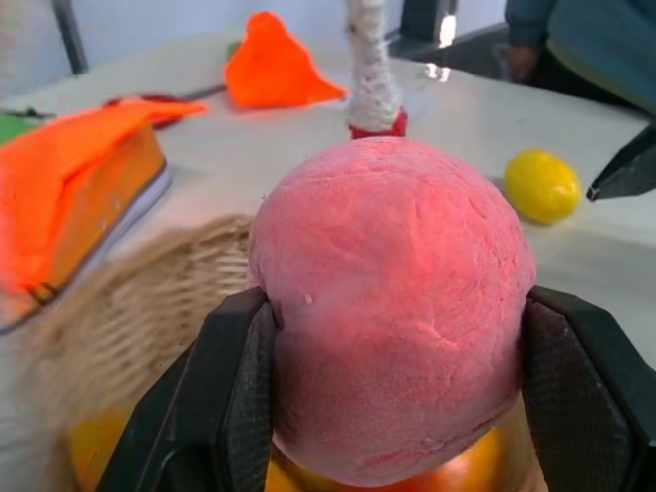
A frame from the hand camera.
### I want to know how far the surface at (x=98, y=359) is from the camera. A rough figure will do.
21 cm

### Please report the distance between the lens and the person. A rough figure will do. If something is missing from the image, reply can't see it.
65 cm

### Camera-to-surface at (x=585, y=409) range? A rough figure will do.
7 cm

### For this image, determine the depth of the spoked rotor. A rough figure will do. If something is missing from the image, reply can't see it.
can't see it

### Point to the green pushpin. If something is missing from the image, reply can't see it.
can't see it

